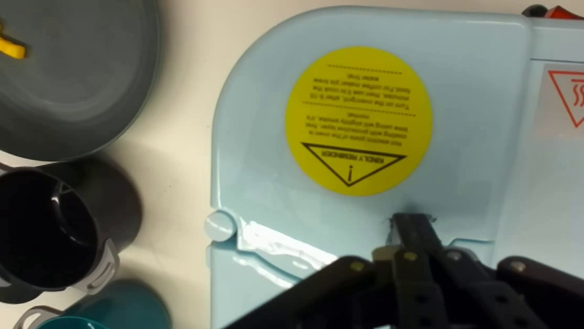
Question: Point to the round yellow sticker, then give the depth in cm.
Answer: 359,120, 17.1 centimeters

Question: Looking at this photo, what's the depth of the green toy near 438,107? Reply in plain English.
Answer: I can't answer that: there isn't a green toy in the photo.

Question: Find a black pot and give the pixel.
Answer: 47,226

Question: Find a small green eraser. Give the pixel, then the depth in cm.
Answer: I don't see a small green eraser.

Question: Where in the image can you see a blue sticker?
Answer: I can't spot any blue sticker.

